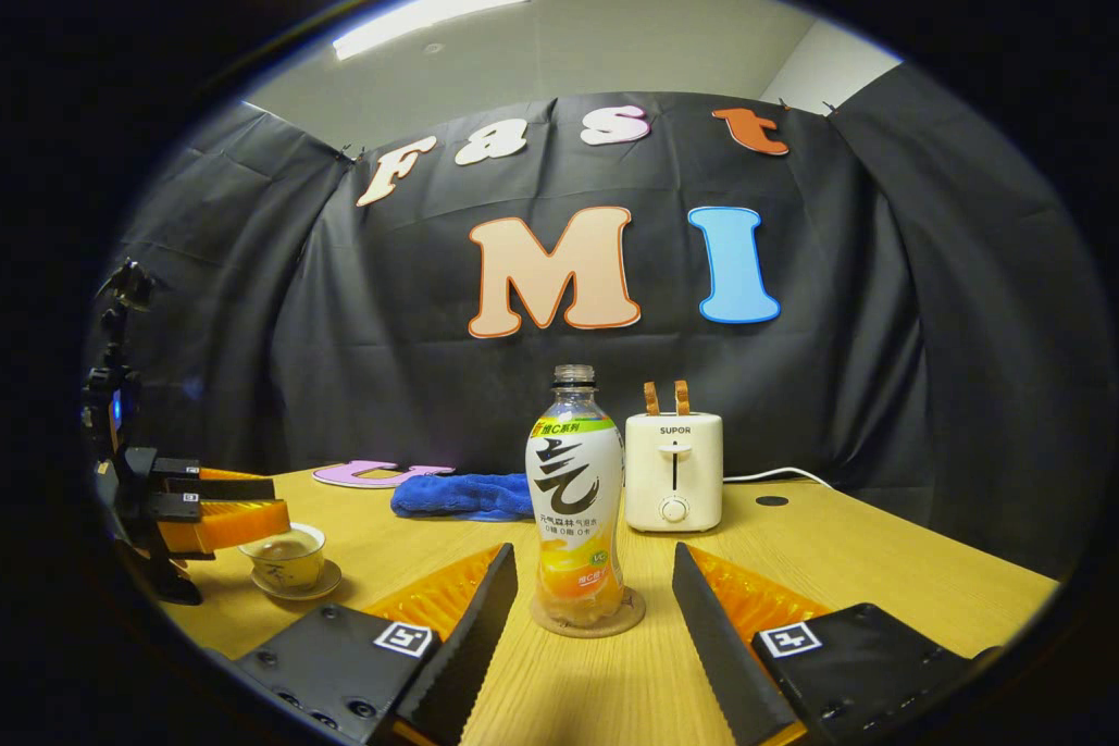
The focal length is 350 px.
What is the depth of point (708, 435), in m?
0.417
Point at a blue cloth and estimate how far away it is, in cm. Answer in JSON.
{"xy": [488, 498], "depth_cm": 47.9}
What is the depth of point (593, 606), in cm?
21.4
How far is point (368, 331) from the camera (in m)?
0.827
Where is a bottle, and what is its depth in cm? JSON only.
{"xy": [575, 438], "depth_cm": 20.1}
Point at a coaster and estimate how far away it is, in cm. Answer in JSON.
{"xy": [629, 616], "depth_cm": 23.4}
